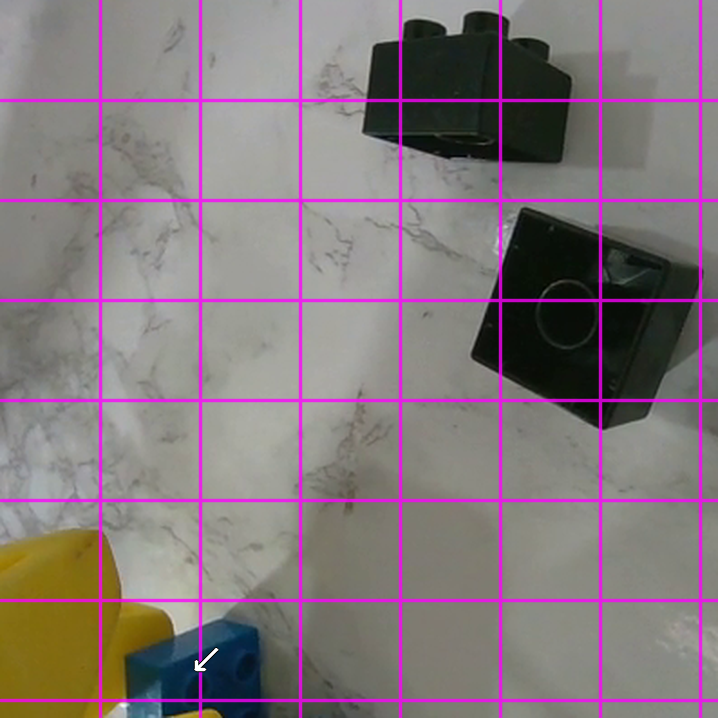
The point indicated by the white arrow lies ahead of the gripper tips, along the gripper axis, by 7 cm.
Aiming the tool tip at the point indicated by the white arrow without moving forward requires 8 cm left and 11 cm down.
